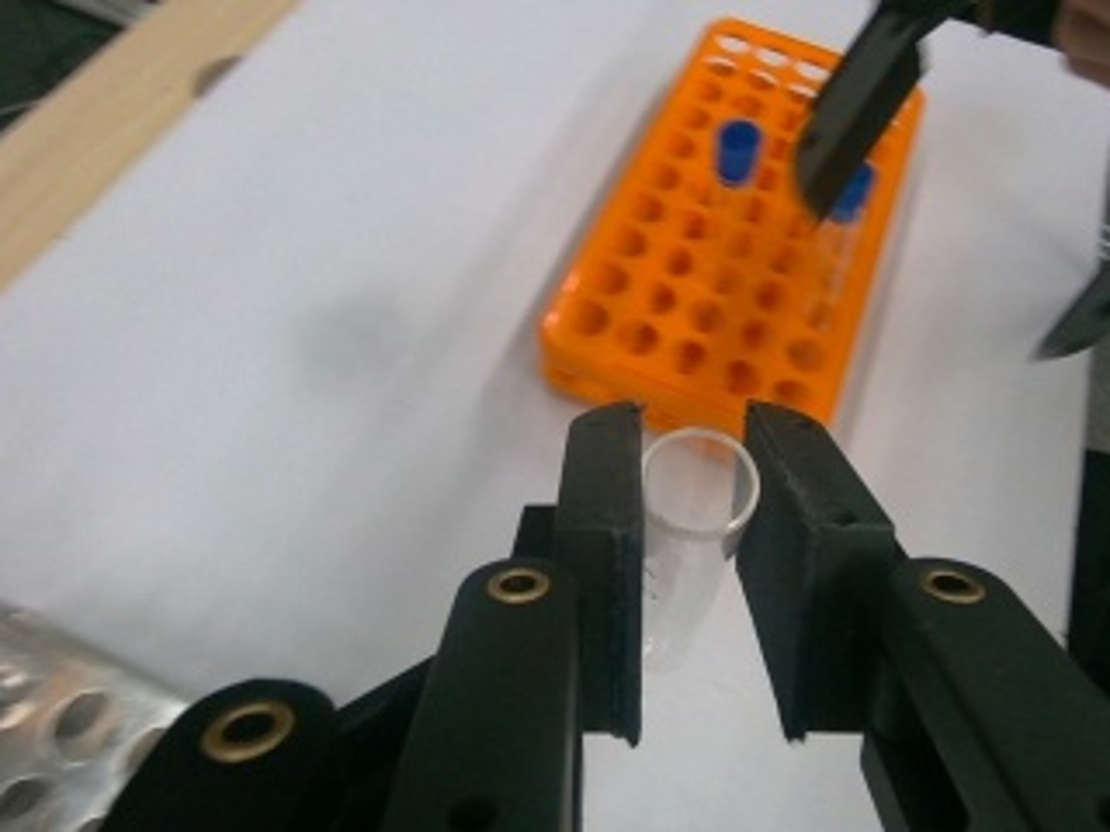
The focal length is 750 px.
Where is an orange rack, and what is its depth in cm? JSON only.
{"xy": [705, 310], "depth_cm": 32.4}
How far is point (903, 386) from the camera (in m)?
0.369
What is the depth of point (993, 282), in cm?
40.6
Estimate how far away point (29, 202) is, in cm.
40.0
